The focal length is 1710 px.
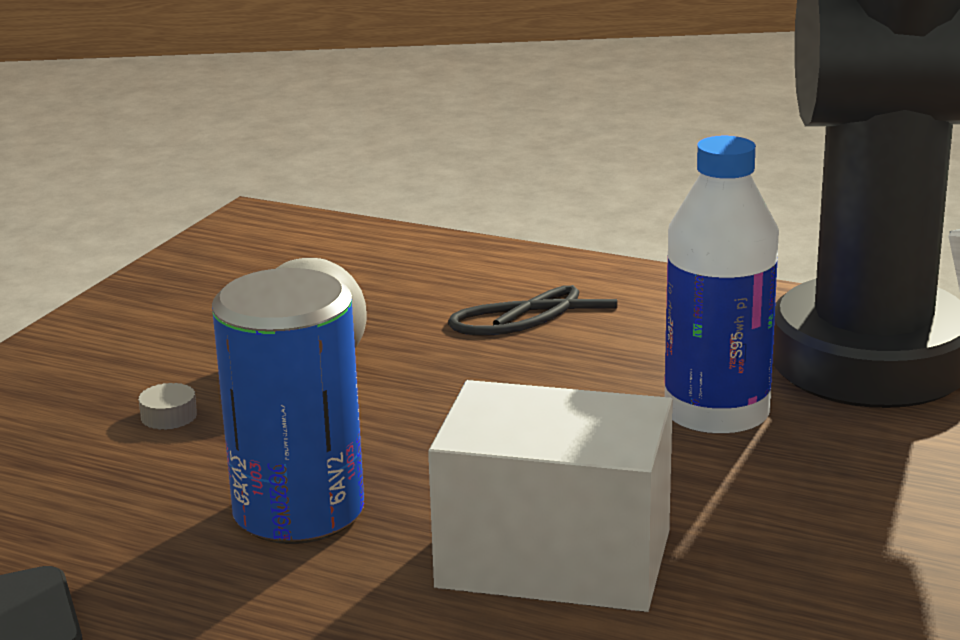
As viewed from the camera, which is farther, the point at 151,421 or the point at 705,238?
the point at 151,421

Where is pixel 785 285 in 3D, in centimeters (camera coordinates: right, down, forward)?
(19.7, -2.2, 110.4)

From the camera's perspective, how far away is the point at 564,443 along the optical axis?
2.527ft

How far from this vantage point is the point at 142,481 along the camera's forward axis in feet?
2.943

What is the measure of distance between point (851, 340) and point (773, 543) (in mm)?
167

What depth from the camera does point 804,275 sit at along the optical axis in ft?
9.154

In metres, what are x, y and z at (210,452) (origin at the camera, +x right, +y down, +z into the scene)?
(-0.145, 0.071, 0.923)

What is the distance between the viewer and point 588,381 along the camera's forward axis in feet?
3.243

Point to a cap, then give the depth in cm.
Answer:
[167,406], 94.5 cm

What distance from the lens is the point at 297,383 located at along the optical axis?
0.798 meters

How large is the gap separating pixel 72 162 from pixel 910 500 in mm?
2749

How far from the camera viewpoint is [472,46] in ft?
13.320

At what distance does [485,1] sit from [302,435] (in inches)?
131.09

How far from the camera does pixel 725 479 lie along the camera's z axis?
0.884m

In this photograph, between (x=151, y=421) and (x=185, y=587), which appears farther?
(x=151, y=421)

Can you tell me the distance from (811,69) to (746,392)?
17.5 cm

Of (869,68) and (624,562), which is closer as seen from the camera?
(624,562)

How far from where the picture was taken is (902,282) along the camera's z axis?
941 millimetres
